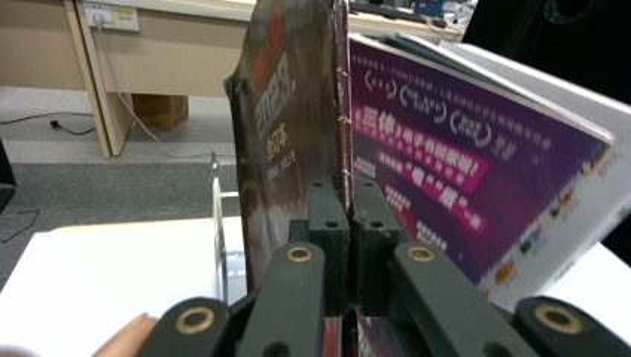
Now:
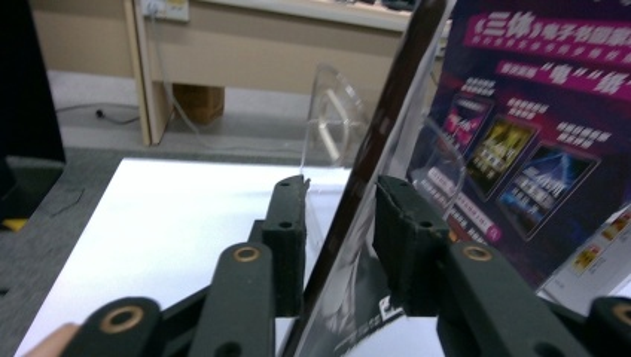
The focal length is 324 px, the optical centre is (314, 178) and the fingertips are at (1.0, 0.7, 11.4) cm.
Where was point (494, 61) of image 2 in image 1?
[373, 148]
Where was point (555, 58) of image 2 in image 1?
[414, 161]
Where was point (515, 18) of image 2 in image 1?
[382, 116]
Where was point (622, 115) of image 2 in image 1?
[454, 230]
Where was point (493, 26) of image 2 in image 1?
[367, 118]
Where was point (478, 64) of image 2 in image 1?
[362, 147]
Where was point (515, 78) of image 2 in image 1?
[389, 168]
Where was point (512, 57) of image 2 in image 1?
[385, 148]
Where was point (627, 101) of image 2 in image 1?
[457, 220]
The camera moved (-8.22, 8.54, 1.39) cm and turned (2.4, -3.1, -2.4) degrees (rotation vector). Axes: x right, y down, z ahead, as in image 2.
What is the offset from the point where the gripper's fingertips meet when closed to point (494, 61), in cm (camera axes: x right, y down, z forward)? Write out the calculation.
Same point in image 1: (373, 148)
Lens distortion: small
Without the rotation = (373, 148) rotated by (-2.4, 3.1, 2.4) degrees = (392, 164)
Shift in y = 164 - 61 = 103 px
Pixels from centre = 164 - 178 = -14 px
Depth = (focal length * move down - pixels from centre * move ahead) / shift = (324 * 8.54 - (-14) * 1.39) / 103 = (2766.96 - (-19.46)) / 103 = 2786.42 / 103 = 27.1 cm
Right of the camera: about 15.2 cm
Down from the camera: about -9.9 cm
Offset = (right, down, depth) - fingertips = (15.2, -9.9, 27.1) - (1.0, 0.7, 11.4) = (14.2, -10.6, 15.7) cm
Would closing now pinch that exact spot? no
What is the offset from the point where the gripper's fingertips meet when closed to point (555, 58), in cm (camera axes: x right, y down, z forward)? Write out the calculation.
Same point in image 1: (414, 161)
Lens distortion: small
Without the rotation = (414, 161) rotated by (-2.4, 3.1, 2.4) degrees = (434, 179)
Shift in x = 434 - 555 = -121 px
Pixels from centre = 434 - 314 = 120 px
Depth = (focal length * move right - pixels from centre * move ahead) / shift = (324 * (-8.22) - 120 * 1.39) / (-121) = (-2663.28 - 166.8) / (-121) = -2830.08 / (-121) = 23.4 cm
Right of the camera: about 17.6 cm
Down from the camera: about -8.8 cm
Offset = (right, down, depth) - fingertips = (17.6, -8.8, 23.4) - (1.0, 0.7, 11.4) = (16.6, -9.5, 12.0) cm
Would closing now pinch that exact spot? no
